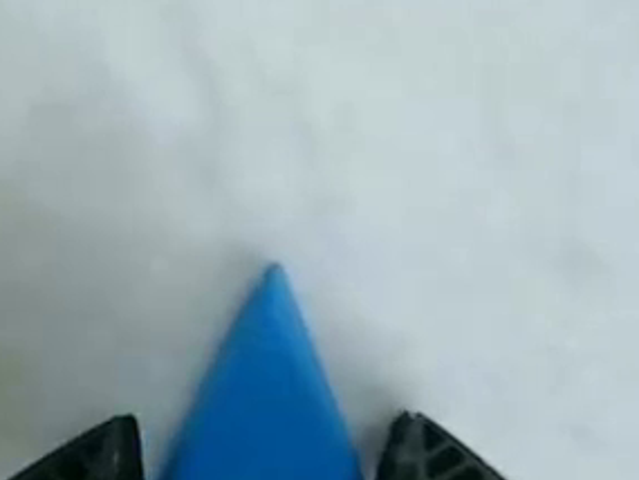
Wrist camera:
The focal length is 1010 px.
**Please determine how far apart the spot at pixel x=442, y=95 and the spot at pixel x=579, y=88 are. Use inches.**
0.5

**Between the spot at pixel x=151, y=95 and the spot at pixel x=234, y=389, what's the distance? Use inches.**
1.3

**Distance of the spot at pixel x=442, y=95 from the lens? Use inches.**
4.0

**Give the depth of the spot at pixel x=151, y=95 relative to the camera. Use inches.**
3.9

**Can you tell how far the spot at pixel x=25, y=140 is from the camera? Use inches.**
4.0

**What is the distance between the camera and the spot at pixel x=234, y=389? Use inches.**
4.3

